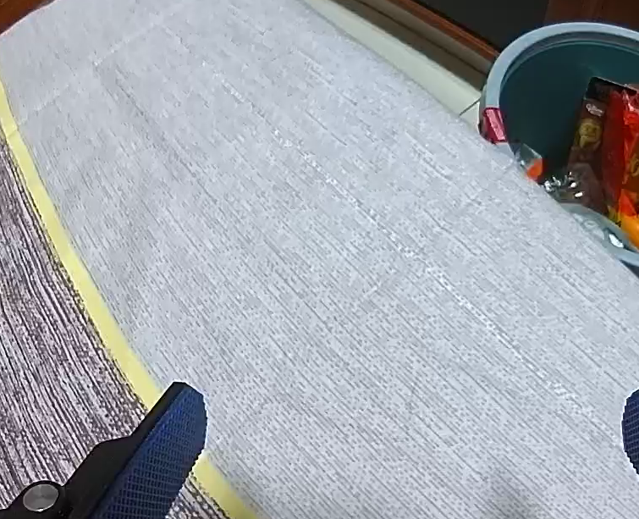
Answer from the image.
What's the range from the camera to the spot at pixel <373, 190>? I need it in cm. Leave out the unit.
24.3
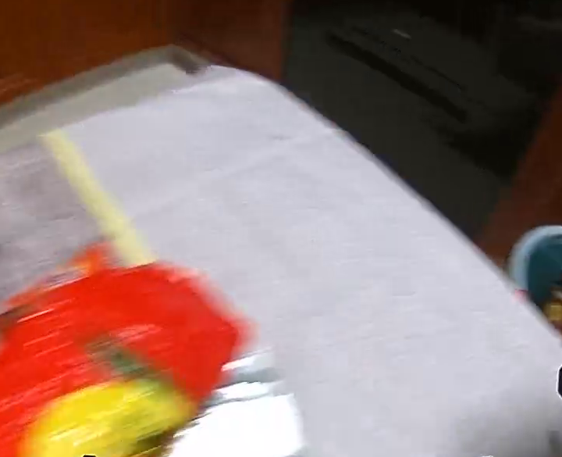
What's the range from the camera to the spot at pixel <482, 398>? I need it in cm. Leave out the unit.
24.9
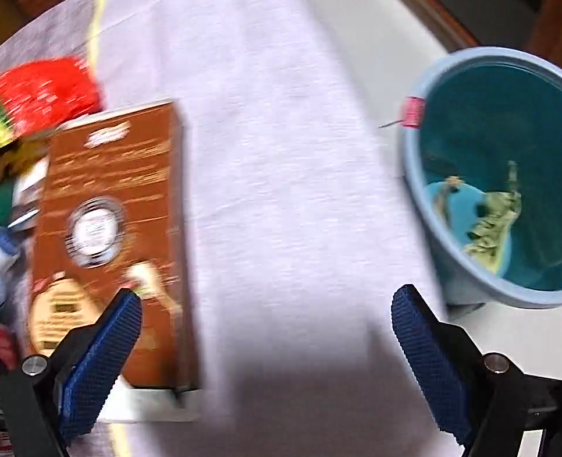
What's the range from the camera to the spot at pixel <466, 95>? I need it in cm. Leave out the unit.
29.9
